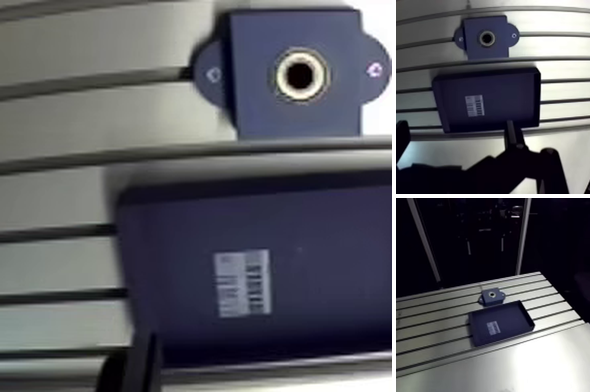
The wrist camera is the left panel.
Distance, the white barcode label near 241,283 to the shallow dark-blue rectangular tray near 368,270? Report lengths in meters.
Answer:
Somewhere around 0.089 meters.
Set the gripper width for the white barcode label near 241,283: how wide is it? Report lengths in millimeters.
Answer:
It's about 36 millimeters across.
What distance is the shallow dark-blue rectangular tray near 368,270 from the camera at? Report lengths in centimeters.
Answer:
About 41.7 centimeters from the camera.
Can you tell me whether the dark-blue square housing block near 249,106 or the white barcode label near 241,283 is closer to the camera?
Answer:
The nearer one is the dark-blue square housing block.
